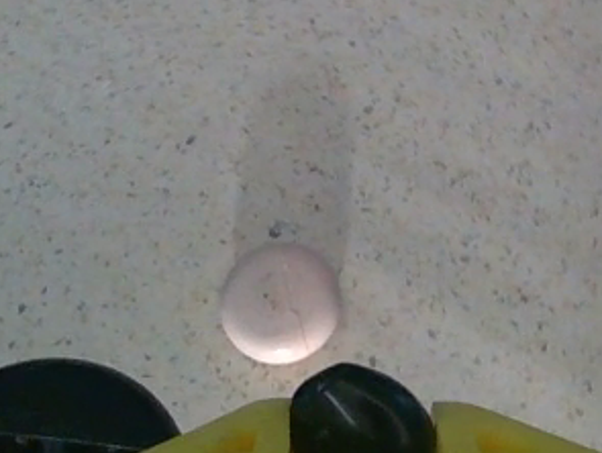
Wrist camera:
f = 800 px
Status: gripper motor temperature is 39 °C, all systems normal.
Query: Distance between the point at (3, 127) and the point at (376, 88) please
In inches, please.
Result: 7.3
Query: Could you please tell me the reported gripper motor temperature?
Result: 39 °C
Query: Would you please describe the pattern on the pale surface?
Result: Small dark speckles
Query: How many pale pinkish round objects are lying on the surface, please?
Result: Just one
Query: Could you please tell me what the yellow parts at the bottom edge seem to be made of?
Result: Plastic or rubber
Query: From where this photo was taken, how far away is the spot at (282, 307), in inches?
Result: 12.6
